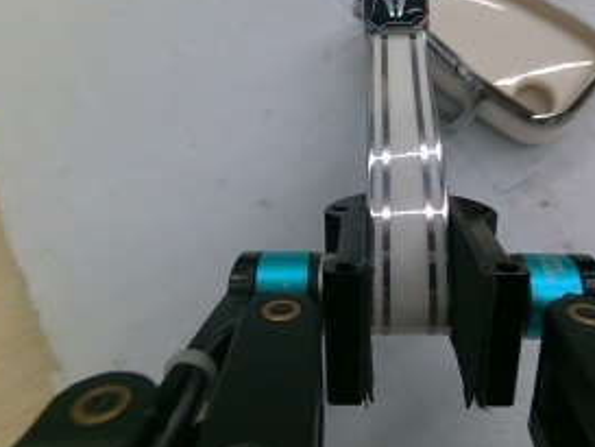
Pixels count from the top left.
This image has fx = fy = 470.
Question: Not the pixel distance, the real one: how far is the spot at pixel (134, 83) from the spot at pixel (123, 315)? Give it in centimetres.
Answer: 7.9 cm

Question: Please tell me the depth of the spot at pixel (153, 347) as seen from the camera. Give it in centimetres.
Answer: 14.3 cm

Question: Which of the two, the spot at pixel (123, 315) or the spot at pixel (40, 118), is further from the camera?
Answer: the spot at pixel (40, 118)

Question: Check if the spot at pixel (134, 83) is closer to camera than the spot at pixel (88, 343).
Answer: no

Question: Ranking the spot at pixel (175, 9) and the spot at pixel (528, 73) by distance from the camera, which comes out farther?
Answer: the spot at pixel (175, 9)

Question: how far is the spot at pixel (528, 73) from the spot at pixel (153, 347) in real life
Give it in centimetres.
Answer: 13.5 cm

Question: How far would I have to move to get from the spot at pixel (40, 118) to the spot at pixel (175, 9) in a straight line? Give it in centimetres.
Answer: 6.1 cm

